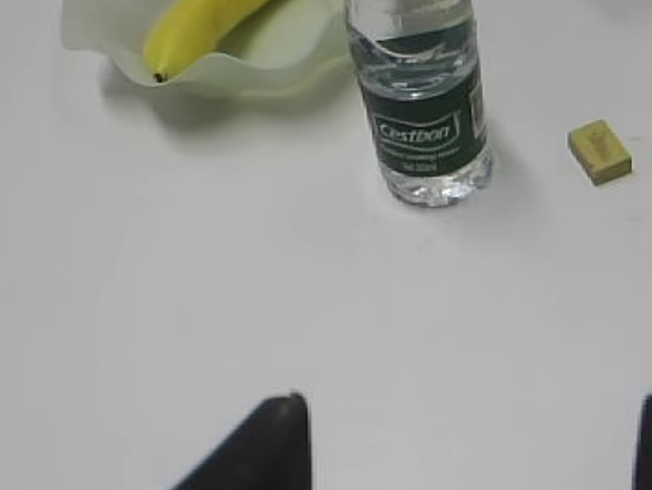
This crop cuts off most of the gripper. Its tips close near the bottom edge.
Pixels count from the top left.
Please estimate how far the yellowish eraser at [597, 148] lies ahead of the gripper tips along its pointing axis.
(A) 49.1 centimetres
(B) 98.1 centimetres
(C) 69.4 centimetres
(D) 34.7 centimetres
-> (D)
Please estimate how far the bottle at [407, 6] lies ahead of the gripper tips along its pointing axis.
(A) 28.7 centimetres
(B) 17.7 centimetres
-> (A)
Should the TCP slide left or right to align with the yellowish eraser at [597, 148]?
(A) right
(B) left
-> (A)
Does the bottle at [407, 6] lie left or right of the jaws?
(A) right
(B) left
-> (B)
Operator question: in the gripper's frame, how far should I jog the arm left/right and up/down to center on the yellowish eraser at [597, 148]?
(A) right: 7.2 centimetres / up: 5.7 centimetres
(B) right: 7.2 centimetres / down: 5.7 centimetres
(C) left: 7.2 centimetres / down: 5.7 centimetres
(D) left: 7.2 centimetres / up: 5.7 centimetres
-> (B)
